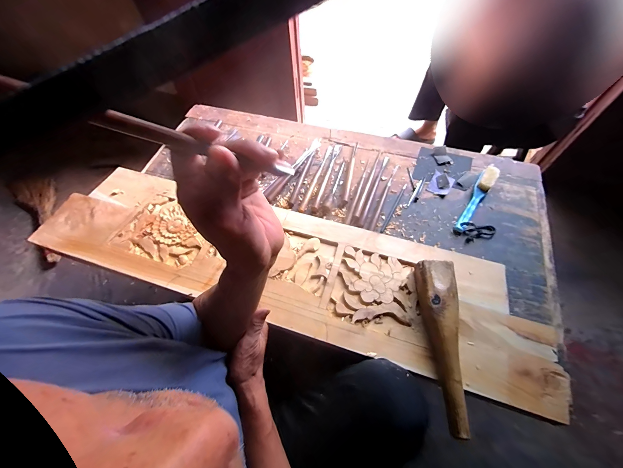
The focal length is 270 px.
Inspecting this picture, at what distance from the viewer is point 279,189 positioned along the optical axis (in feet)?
2.422

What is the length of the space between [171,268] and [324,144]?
542mm

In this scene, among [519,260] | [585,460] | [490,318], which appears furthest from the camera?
[585,460]

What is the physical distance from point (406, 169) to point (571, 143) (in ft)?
2.926

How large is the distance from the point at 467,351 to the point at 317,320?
0.271 metres

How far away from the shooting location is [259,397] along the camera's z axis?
403 mm

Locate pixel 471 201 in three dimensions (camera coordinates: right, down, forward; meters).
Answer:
(0.409, -0.083, 0.684)

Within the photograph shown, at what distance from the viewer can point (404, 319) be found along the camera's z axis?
50.8 cm

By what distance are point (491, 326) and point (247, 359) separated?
0.441 m

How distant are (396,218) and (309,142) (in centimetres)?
35.8

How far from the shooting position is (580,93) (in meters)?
1.036

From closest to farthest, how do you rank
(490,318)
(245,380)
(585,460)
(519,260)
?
(245,380), (490,318), (519,260), (585,460)

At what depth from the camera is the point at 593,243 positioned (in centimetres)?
100.5

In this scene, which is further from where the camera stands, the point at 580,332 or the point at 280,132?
the point at 580,332

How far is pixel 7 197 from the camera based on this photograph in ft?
4.840

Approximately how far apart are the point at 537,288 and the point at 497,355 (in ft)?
0.699

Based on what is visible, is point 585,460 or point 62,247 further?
point 585,460

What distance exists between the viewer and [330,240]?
1.955 feet

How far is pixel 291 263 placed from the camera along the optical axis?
573 mm

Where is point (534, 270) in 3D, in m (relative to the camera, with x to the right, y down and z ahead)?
(0.496, 0.080, 0.598)

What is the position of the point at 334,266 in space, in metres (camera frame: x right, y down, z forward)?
(0.049, 0.067, 0.564)

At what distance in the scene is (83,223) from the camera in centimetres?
65.2

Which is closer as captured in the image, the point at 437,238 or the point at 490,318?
the point at 490,318
